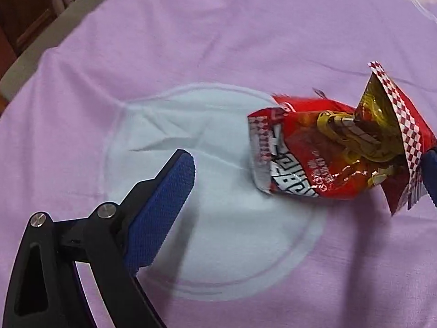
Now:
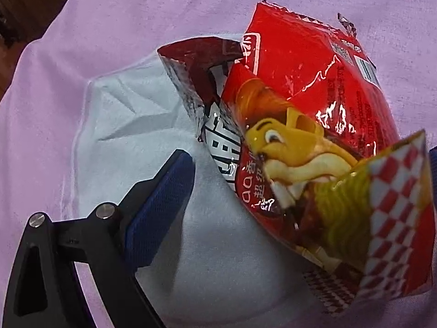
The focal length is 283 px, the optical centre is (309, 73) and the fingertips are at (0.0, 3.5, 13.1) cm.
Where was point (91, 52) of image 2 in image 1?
[118, 77]
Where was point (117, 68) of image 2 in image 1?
[144, 96]
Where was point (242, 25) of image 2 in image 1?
[242, 81]
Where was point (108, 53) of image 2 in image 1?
[134, 81]
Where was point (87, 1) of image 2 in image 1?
[107, 26]
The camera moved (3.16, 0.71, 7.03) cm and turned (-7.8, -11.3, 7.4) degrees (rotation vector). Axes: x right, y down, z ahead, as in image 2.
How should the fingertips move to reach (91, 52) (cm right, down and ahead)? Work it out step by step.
Same point in image 1: (118, 77)
Lens distortion: too large to triangulate
Depth by eye ≈ 15.1 cm
Right of the camera ≈ -14.9 cm
Down from the camera ≈ -1.4 cm
From the fingertips = (right, down, depth) - fingertips = (-14.9, -1.4, 15.1) - (0.0, 3.5, 13.1) = (-14.9, -4.9, 2.0) cm
Between the fingers? no
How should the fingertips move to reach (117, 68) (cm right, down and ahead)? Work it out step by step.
Same point in image 1: (144, 96)
Lens distortion: too large to triangulate
Depth by eye ≈ 14.5 cm
Right of the camera ≈ -11.8 cm
Down from the camera ≈ -0.3 cm
From the fingertips = (right, down, depth) - fingertips = (-11.8, -0.3, 14.5) - (0.0, 3.5, 13.1) = (-11.8, -3.8, 1.4) cm
Between the fingers? no
